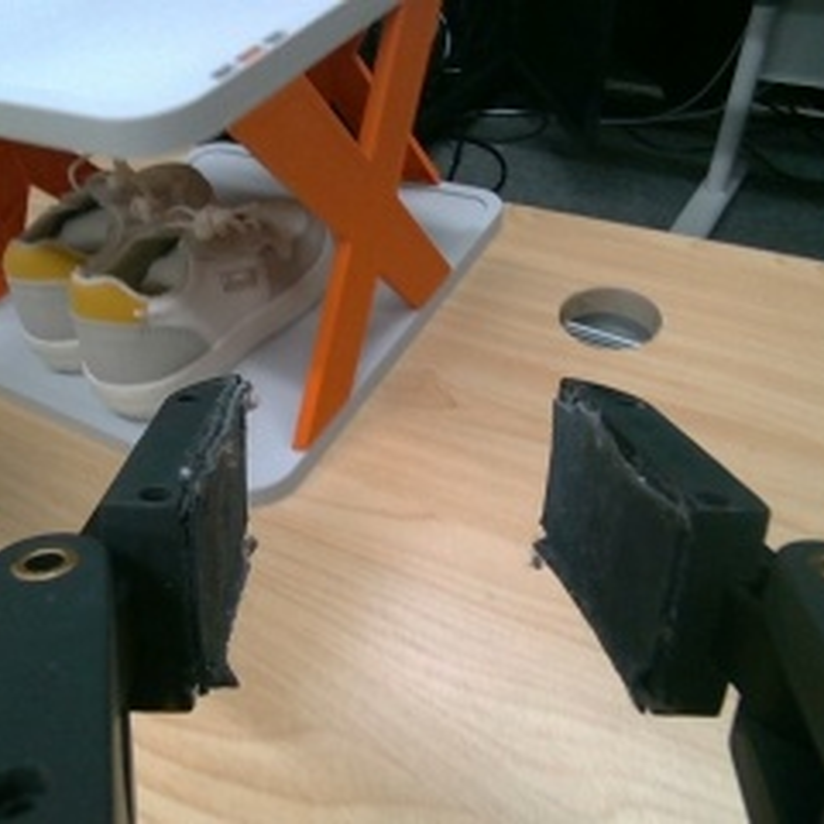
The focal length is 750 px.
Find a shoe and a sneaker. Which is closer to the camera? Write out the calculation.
Shoe: at (118, 197), depth ~ 37.4 cm
Sneaker: at (211, 283), depth ~ 33.9 cm
Depths: 33.9 < 37.4
Closer: sneaker
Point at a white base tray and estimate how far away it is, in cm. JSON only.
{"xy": [458, 211], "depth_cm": 44.6}
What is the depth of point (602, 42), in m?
1.471
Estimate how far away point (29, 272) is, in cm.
35.0
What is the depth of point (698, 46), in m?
1.674
